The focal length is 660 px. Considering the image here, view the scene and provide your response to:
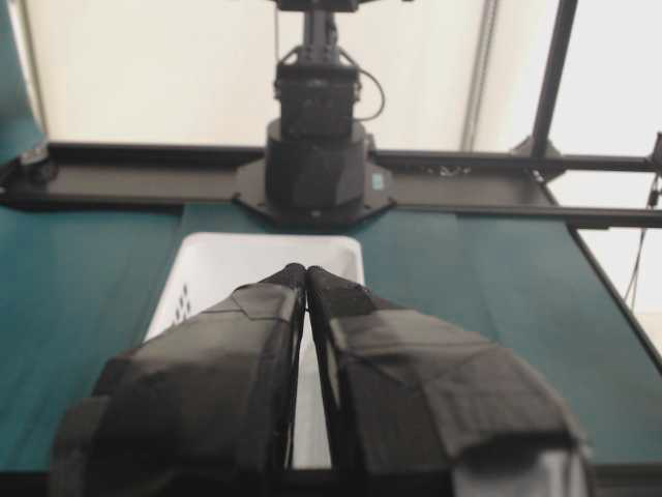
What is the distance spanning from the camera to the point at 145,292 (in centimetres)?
63.9

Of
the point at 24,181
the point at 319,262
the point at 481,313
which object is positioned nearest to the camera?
the point at 319,262

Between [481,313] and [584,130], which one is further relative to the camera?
[584,130]

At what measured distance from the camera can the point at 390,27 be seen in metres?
1.304

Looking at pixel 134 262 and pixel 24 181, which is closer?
pixel 134 262

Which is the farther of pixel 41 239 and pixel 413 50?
pixel 413 50

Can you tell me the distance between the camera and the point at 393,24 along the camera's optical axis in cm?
130.2

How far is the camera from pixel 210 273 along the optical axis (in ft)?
1.647

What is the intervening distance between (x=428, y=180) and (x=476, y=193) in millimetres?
66

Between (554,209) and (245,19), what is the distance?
76.0 centimetres

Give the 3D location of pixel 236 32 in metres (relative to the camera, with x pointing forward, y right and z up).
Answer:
(1.298, -0.159, 0.421)

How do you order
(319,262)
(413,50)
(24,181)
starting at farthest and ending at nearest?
(413,50), (24,181), (319,262)

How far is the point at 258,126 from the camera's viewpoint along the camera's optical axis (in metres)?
1.401

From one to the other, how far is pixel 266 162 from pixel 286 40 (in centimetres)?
62.8

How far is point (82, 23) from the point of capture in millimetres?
1288

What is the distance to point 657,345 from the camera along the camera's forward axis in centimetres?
60.0

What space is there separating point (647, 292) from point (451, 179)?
96.8 centimetres

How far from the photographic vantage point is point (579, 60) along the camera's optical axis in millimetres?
1334

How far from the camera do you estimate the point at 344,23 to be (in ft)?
4.260

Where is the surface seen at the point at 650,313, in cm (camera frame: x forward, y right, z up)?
(161.9, 82.7, -16.7)

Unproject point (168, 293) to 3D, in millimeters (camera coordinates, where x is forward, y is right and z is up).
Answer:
(475, -108, -35)

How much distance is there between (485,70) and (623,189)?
0.407 meters

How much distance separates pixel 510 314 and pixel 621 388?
4.74 inches
